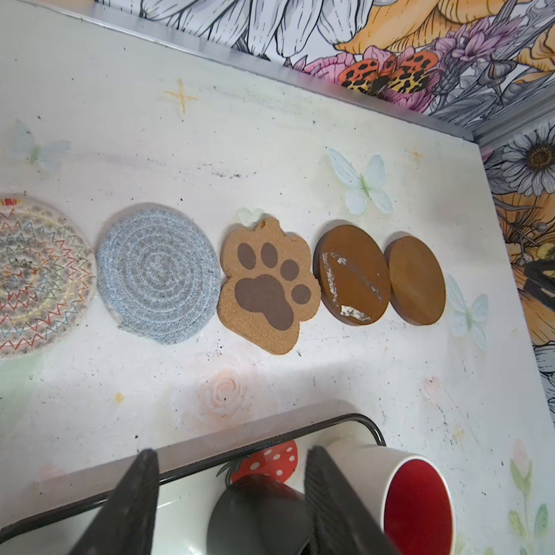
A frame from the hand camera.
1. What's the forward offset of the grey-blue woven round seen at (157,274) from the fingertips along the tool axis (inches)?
About 7.5 inches, forward only.
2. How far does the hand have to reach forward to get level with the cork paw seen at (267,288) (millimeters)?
I'd say 225 millimeters.
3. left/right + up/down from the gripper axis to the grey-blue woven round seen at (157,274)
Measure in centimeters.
Move 6.0 centimeters left and 3.5 centimeters down.
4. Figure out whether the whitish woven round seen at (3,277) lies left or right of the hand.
Left.
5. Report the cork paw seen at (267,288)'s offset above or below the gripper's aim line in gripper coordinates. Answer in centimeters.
Move the gripper 6.6 centimeters down.
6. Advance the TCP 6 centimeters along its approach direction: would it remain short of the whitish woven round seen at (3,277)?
Yes
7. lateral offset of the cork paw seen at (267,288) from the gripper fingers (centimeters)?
About 3.6 centimeters right, I think.
